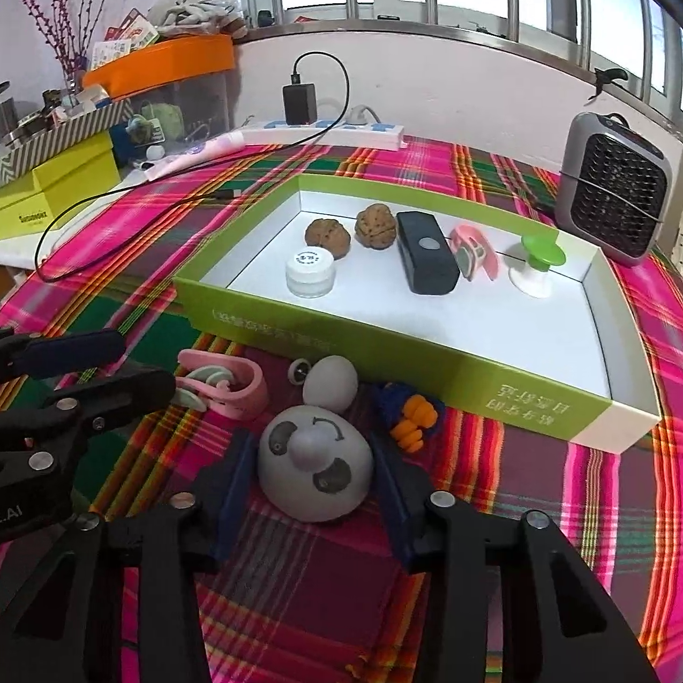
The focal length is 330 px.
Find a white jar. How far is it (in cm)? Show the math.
Location: (309, 271)
Endpoints: (285, 272), (335, 272)
Apparent size = 335 - 285 = 50 px
Real size ≈ 2.6 cm
Depth = focal length * real size / apparent size = 330 * 2.6 / 50 = 17.2 cm
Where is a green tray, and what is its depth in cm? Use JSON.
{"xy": [365, 338], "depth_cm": 12.1}
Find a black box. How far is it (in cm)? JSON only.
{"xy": [426, 252], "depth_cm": 16.9}
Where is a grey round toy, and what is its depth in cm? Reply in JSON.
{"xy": [314, 466], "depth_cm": 10.1}
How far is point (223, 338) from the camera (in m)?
0.167
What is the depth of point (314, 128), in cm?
38.0
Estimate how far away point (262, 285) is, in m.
0.190
